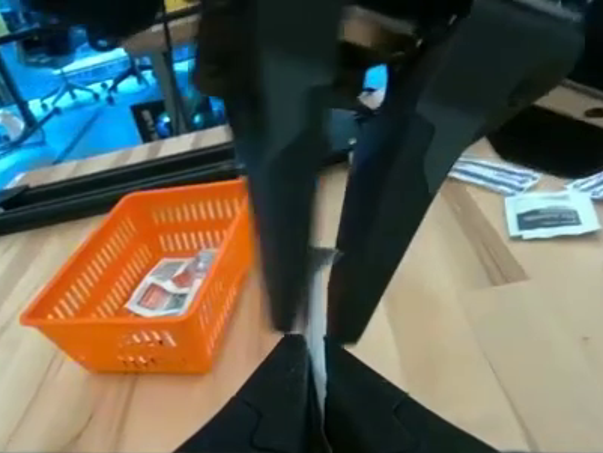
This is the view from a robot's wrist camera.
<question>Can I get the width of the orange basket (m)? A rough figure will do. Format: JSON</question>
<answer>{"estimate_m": 0.12}</answer>
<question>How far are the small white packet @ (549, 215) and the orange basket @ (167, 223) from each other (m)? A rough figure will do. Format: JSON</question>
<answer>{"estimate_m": 0.29}</answer>
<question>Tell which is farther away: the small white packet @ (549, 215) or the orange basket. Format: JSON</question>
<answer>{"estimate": "orange basket"}</answer>
